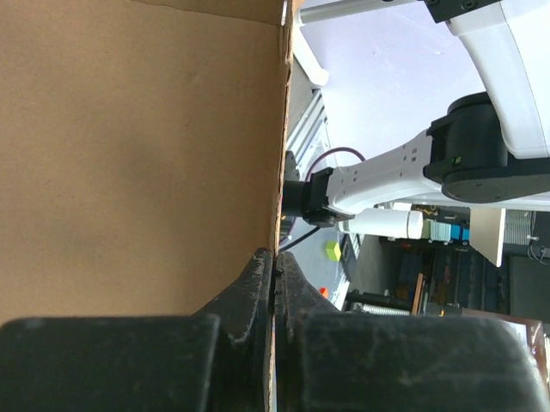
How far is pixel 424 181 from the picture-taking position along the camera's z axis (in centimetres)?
38.8

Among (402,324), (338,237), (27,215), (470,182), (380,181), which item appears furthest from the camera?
(338,237)

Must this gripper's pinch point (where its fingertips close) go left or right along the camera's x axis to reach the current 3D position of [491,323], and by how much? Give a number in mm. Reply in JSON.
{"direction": "right", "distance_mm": 21}

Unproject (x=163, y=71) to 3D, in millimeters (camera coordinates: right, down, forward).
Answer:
(-57, -69, 190)

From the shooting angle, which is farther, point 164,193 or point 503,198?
point 503,198

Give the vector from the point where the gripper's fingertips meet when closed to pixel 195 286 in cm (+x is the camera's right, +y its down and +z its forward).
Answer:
(-3.9, 2.2, 4.0)

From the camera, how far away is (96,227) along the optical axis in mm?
180

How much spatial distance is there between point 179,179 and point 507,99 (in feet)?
0.733

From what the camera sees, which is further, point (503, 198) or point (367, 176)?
point (367, 176)

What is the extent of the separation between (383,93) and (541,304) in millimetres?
5715

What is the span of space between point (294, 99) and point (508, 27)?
548 millimetres

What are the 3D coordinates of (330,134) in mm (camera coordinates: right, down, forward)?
(136, -176, 913)

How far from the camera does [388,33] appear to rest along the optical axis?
2.296 feet

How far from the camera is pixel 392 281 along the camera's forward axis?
5.633 meters

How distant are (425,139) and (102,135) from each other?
1.079 ft

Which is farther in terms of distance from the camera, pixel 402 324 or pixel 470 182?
pixel 470 182

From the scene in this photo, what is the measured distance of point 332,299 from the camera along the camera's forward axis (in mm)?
1000

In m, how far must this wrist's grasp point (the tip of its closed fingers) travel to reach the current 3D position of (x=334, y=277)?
0.891

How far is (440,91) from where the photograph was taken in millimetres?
743

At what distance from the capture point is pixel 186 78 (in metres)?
0.192

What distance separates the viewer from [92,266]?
178 millimetres

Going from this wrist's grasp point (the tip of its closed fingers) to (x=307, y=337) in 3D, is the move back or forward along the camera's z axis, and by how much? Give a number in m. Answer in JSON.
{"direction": "back", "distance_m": 0.116}

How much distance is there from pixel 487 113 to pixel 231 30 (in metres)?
0.259

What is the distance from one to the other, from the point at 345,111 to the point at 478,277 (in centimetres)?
604.3

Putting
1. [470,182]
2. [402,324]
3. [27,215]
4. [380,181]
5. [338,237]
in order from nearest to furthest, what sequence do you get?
[402,324]
[27,215]
[470,182]
[380,181]
[338,237]

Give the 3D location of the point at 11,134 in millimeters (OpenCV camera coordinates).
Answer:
(-118, -32, 166)

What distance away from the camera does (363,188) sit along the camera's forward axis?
19.11 inches
